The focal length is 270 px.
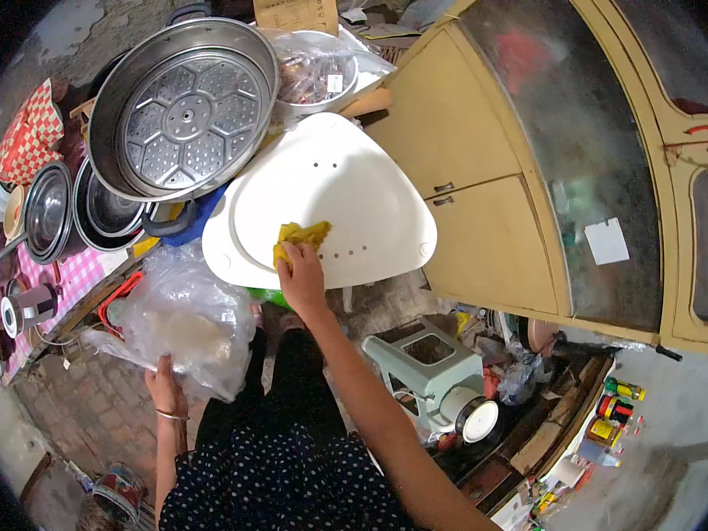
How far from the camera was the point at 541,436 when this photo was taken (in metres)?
0.756

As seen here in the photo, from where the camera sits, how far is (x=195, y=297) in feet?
1.641

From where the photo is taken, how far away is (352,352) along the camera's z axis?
14.36 inches

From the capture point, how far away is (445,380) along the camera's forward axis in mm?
893

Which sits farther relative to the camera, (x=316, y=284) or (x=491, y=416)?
(x=491, y=416)

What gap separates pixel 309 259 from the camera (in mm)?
452

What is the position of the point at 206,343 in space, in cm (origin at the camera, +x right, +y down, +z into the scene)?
(-26.5, 13.5, 42.1)

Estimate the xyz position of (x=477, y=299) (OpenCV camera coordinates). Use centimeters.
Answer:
(50.2, 13.4, 102.3)

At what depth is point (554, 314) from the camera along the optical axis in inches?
25.08

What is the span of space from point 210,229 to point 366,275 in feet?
1.067

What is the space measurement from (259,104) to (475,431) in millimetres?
1121

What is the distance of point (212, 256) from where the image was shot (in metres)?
0.439

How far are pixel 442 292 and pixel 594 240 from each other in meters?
0.832

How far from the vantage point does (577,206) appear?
0.460 m

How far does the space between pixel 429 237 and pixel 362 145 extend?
24.5 centimetres

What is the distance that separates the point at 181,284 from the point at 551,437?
4.464ft

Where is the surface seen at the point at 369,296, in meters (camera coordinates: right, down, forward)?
(0.068, 0.139, 1.223)

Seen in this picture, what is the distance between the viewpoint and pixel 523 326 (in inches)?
39.55

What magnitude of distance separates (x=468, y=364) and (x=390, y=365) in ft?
1.060
